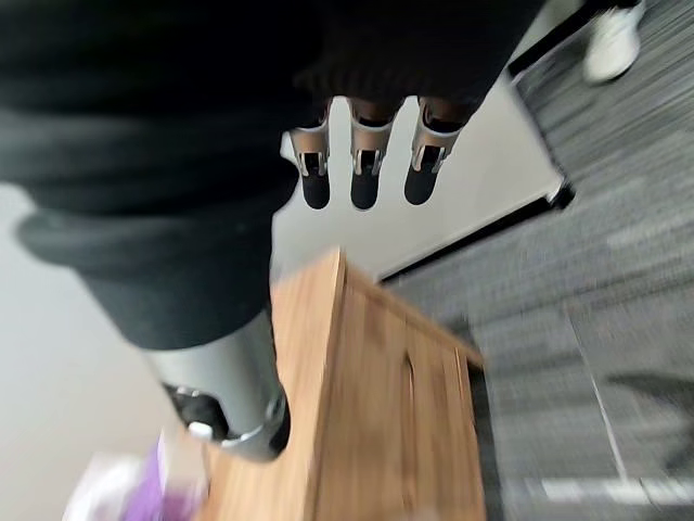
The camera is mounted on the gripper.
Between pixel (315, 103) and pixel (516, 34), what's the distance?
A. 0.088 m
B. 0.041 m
B
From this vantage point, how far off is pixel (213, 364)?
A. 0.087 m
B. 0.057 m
A
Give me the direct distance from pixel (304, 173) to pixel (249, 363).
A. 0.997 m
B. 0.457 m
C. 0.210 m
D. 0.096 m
D
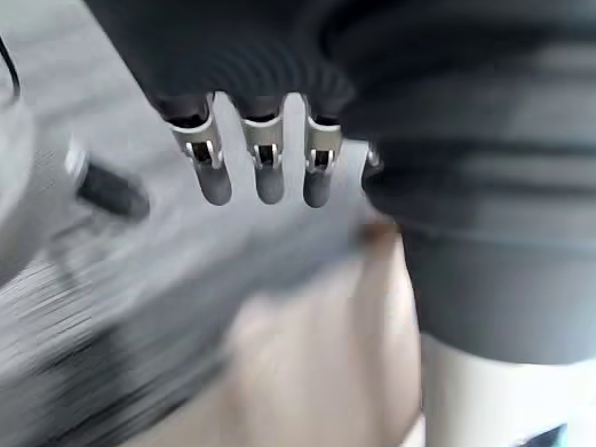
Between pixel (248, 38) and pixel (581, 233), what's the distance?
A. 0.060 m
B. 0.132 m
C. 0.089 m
A
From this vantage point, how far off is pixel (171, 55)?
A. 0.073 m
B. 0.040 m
A
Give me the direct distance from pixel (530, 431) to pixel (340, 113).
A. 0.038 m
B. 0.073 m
B
